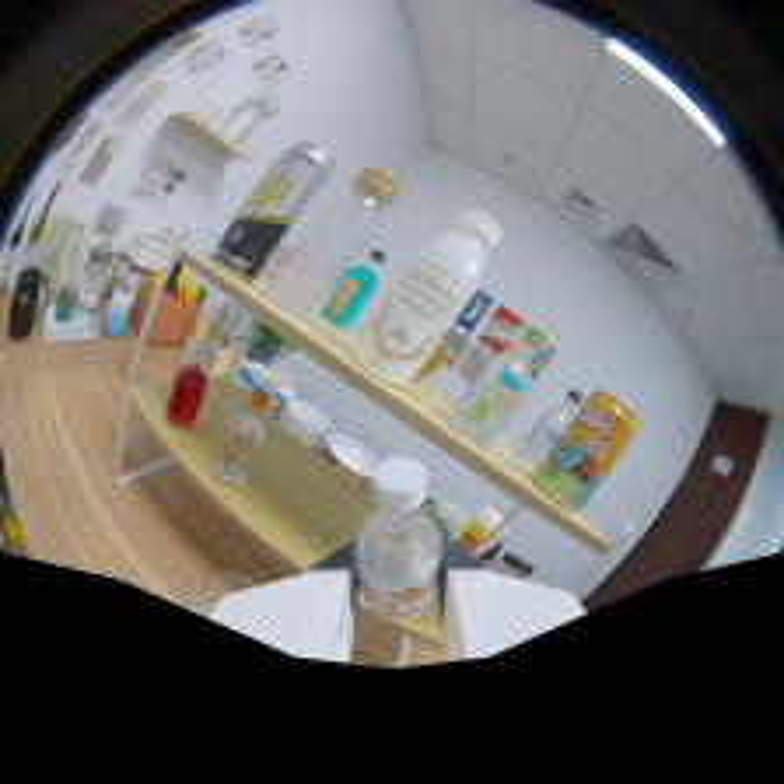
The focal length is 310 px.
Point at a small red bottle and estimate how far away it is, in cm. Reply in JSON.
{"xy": [190, 390], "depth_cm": 25.6}
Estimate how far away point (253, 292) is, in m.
0.228
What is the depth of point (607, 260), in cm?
171.4
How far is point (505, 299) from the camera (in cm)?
188.3
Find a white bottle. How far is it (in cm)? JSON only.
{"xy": [425, 302], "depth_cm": 20.1}
